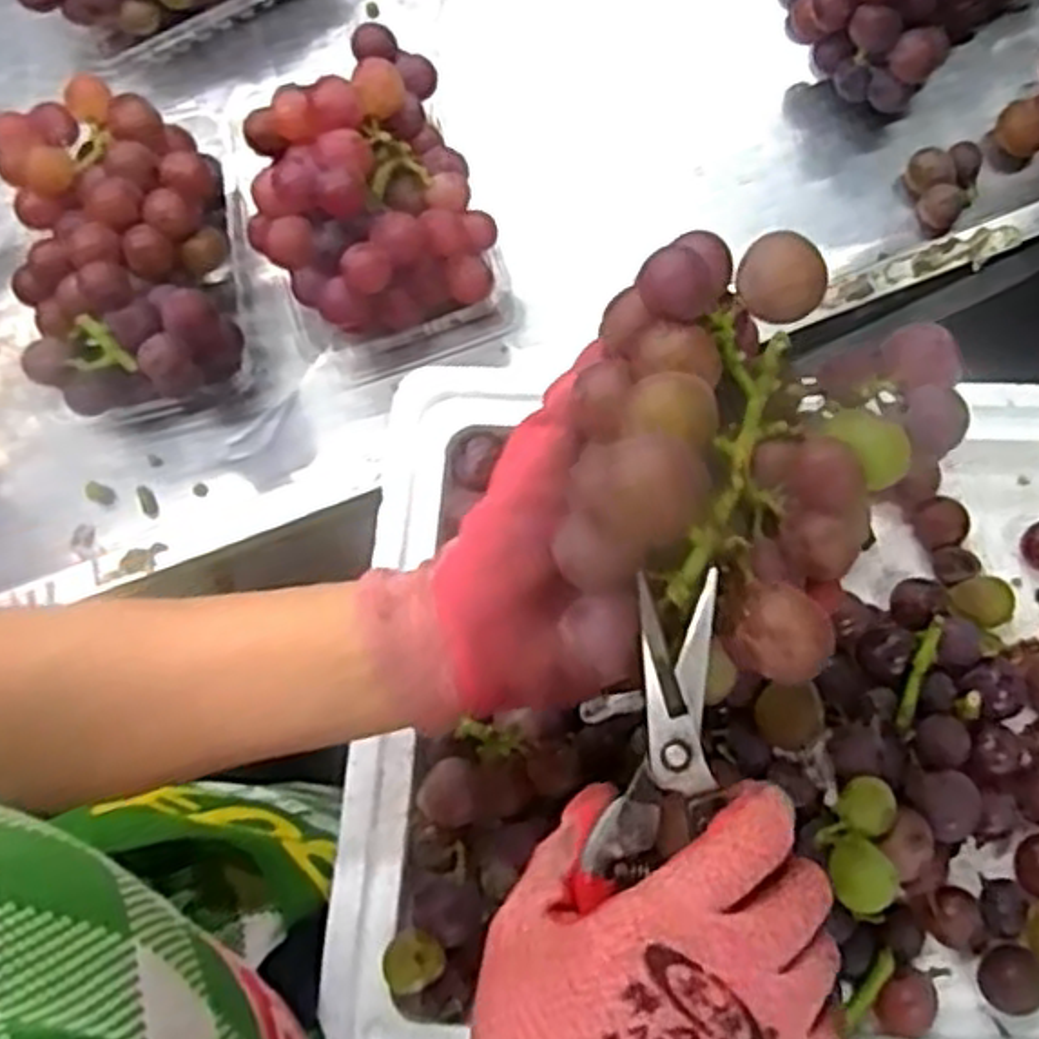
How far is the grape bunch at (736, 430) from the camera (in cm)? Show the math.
Edge pixels: (782, 231), (782, 685)
Actual size ~ 14.1 cm
Size in the image = 685 - 231 = 454 px
Focal length ~ 1050 px
Distance from the camera = focal length * actual size / size in the image = 1050 * 14.1 / 454 = 32.6 cm
